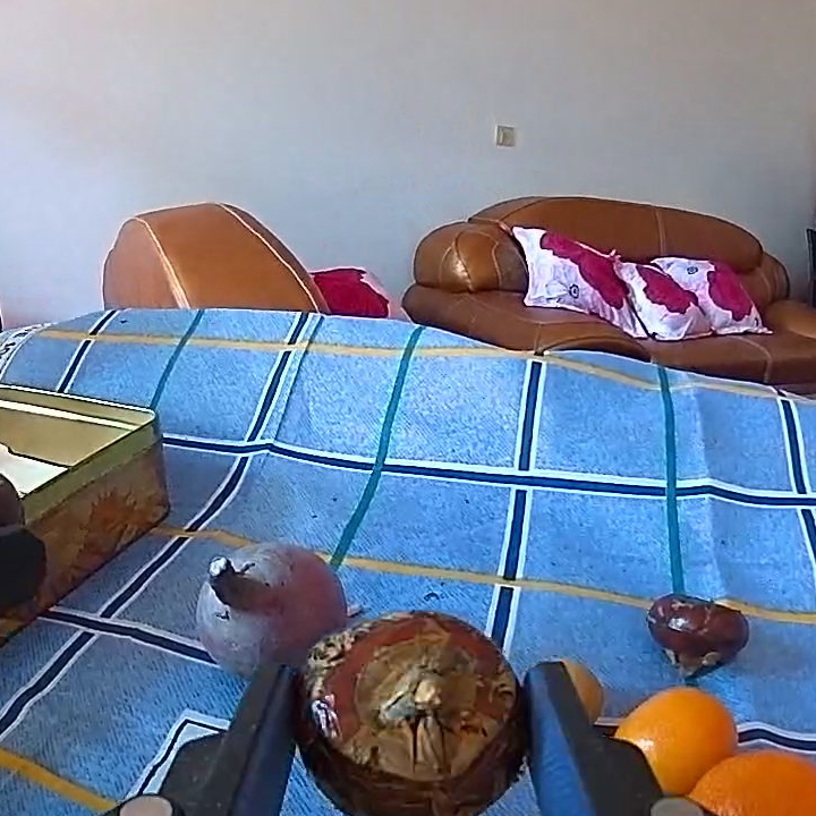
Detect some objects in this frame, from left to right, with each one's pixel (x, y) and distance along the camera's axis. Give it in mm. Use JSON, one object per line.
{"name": "brown leather sofa", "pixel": [204, 254], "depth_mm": 1278}
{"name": "pink floral pillow", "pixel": [346, 290], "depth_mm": 1971}
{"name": "pink floral pillow", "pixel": [563, 272], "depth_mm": 2272}
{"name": "pink floral pillow", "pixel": [664, 306], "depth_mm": 2356}
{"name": "orange tangerine", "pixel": [683, 732], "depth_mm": 179}
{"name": "dark red chestnut", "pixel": [698, 636], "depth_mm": 235}
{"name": "pink floral pillow", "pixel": [727, 306], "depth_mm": 2561}

